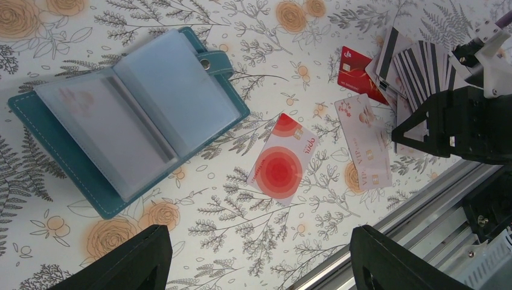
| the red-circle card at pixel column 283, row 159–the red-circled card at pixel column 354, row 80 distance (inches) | 5.7 |
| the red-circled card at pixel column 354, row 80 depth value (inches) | 12.8 |
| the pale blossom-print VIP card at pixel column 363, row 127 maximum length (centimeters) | 11.7 |
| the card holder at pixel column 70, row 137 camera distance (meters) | 0.180 |
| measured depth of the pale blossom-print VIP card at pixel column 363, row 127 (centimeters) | 32.1 |
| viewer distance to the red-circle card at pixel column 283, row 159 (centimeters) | 27.6 |
